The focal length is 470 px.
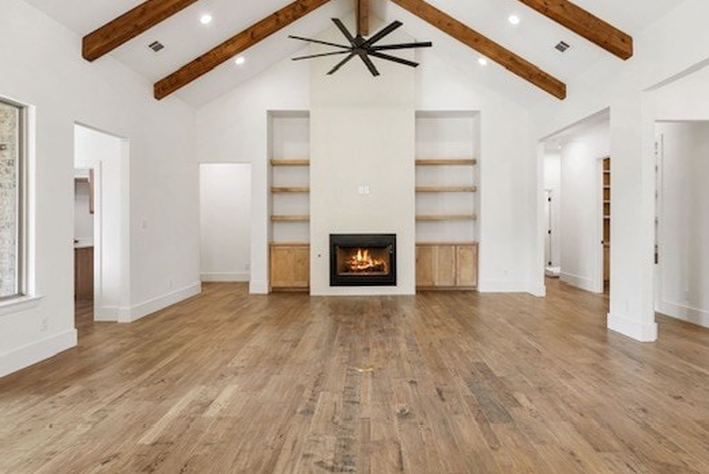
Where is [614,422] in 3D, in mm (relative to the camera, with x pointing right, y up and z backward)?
(1529, -1089, -2763)

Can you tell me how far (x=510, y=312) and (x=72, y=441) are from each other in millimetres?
5060

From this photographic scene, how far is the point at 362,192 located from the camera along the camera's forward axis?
7758 mm

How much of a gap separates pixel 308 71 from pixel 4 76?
4.81 m

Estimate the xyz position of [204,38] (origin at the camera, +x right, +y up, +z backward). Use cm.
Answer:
(-194, 258, -615)

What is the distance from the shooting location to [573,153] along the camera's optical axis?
873 centimetres

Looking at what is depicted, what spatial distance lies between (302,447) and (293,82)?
6.61 metres

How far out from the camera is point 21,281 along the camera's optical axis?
14.1 ft

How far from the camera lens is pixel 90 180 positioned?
22.7ft

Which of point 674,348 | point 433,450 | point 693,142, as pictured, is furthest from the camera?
point 693,142

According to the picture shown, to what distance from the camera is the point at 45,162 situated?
440 cm

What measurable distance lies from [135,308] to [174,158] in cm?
237

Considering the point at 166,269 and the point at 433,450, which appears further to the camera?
the point at 166,269

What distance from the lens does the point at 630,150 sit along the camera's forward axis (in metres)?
4.83

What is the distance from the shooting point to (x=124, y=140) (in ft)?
19.5

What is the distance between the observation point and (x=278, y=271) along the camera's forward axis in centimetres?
810

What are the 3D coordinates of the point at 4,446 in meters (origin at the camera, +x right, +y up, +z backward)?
(-1.85, -1.10, -2.62)

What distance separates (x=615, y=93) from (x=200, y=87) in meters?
5.77

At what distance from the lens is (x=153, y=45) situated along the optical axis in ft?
18.7

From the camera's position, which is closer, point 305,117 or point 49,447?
point 49,447

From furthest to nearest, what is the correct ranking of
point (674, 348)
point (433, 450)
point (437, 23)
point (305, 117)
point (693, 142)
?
1. point (305, 117)
2. point (437, 23)
3. point (693, 142)
4. point (674, 348)
5. point (433, 450)

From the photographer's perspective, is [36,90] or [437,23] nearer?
[36,90]

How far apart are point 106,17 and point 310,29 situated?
11.7ft
